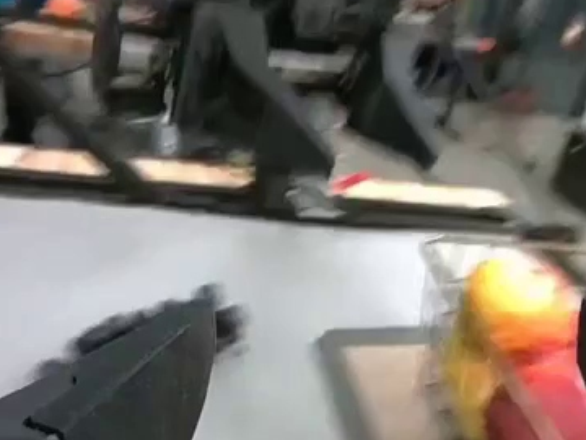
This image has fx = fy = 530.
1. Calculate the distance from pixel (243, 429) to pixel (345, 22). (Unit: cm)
around 26.2 cm
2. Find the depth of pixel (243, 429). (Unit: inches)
around 14.0 in
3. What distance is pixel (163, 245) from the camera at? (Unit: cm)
around 55.4 cm
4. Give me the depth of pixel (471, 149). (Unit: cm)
around 410.5 cm
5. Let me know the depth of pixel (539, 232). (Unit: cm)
around 69.4 cm
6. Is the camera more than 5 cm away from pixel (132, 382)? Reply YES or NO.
YES
